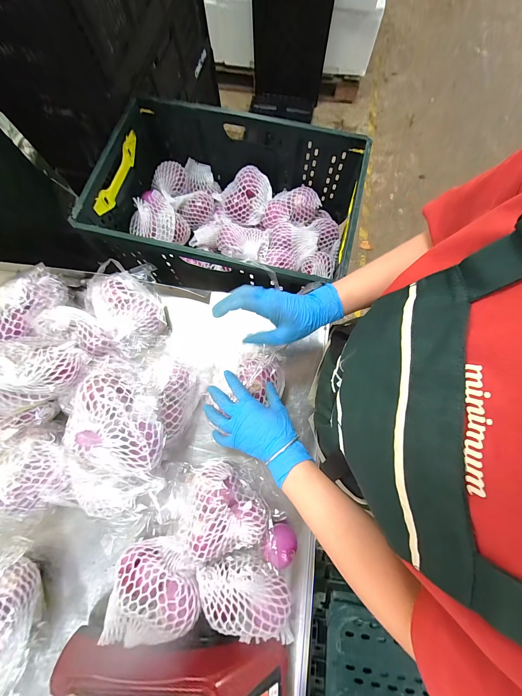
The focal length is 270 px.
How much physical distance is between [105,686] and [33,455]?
1.113 feet

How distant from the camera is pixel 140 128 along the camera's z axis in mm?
704

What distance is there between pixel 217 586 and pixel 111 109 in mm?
983

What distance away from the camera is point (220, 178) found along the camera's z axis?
0.819 m

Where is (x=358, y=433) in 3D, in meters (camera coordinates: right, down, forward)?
(0.092, 0.081, 0.258)

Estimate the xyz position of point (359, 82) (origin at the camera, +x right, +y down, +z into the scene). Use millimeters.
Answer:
(447, -1197, 1236)

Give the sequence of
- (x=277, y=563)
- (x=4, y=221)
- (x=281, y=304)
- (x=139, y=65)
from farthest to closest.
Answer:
1. (x=4, y=221)
2. (x=139, y=65)
3. (x=277, y=563)
4. (x=281, y=304)

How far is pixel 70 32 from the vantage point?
20.19 inches

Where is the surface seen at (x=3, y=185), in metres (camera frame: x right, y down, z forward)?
(-0.808, -0.510, 0.859)

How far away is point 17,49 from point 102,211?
0.343 m

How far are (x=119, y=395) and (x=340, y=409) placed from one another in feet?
1.097

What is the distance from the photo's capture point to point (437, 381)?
203mm

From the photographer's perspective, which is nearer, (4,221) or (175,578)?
(175,578)

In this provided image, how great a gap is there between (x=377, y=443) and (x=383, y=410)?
0.029 m

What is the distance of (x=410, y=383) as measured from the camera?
0.718 ft

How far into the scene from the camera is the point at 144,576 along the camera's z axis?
420 millimetres

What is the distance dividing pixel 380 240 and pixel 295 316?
1246mm

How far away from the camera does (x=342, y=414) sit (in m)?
0.276

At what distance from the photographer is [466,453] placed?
7.07 inches

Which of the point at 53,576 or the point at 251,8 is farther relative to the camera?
the point at 251,8

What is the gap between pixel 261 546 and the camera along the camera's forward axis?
1.425ft

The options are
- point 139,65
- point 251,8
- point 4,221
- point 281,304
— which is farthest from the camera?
point 251,8

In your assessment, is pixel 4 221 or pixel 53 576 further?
pixel 4 221
